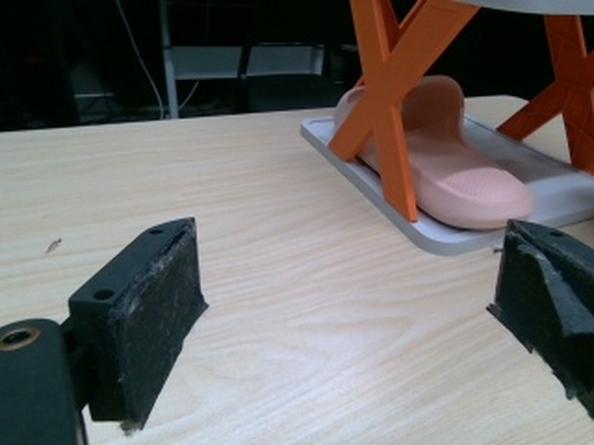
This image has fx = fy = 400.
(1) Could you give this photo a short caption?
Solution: A pink slipper sits on a small rack, seen from between a robot's gripper fingers.
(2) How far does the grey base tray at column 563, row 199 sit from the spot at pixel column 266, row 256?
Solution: 27.4 centimeters
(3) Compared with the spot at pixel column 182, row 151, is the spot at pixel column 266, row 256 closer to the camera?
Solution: Yep
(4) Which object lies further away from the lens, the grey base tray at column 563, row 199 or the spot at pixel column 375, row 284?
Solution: The grey base tray at column 563, row 199
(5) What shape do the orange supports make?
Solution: The orange supports cross over each other to make an X shape.
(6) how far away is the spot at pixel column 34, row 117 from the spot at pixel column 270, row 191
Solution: 198.3 centimeters
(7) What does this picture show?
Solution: Two dark gripper fingers reach over a light wood-grain tabletop, with a pink slipper on a grey rack with orange supports towards the right.
